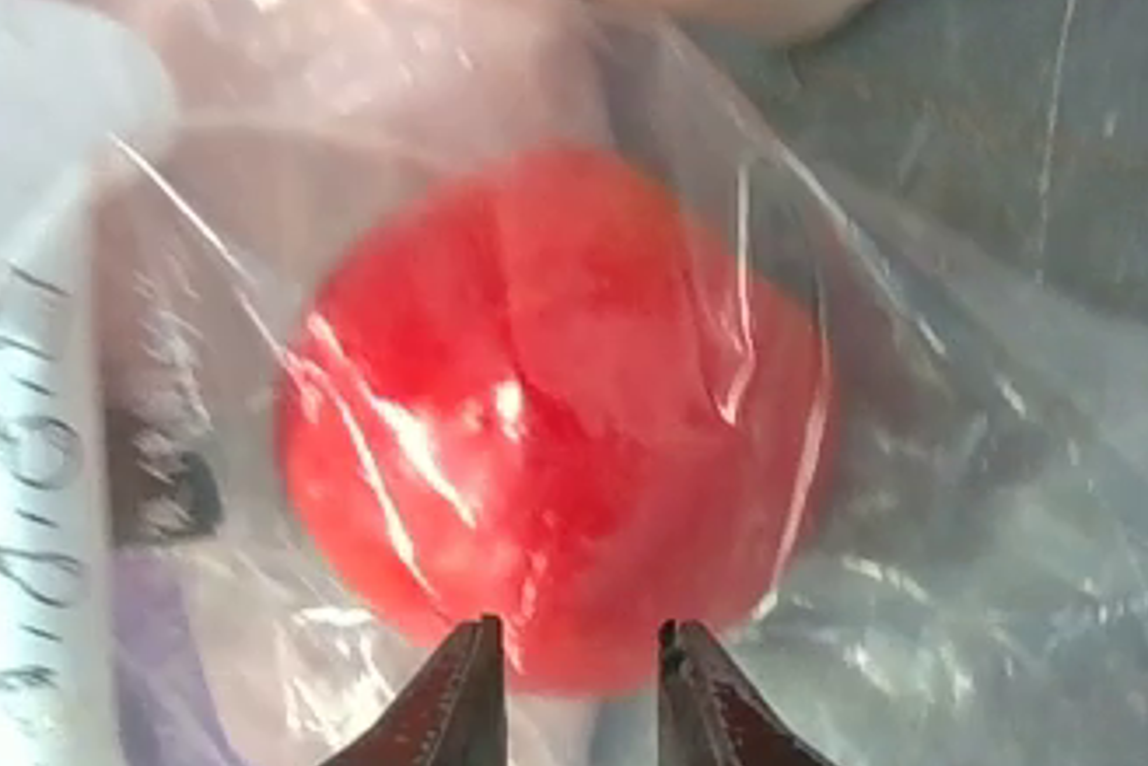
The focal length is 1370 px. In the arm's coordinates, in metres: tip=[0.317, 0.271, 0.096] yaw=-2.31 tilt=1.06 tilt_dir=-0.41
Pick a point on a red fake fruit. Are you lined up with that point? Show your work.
Red fake fruit: at (551, 424)
Where the gripper would land if lowered straight down: (847, 623)
Offset right in the picture ≈ -0.010 m
Offset up in the picture ≈ 0.026 m
Picture right, in the arm's axes = (cos(yaw), sin(yaw)) = (cos(-2.31), sin(-2.31)) = (-0.674, -0.739)
Picture up, in the arm's axes = (-sin(yaw), cos(yaw)) = (0.739, -0.674)
Move = offset right × picture right + offset up × picture up = -0.010 × (-0.674, -0.739) + 0.026 × (0.739, -0.674) = (0.026, -0.010) m
New position = tip + move = (0.317, 0.271) + (0.026, -0.010) = (0.343, 0.261) m
Length of the move = √(0.026² + (-0.010)²) = 0.028 m
Lined up (within 0.02 m)? 0.028 ≥ 0.02, so no
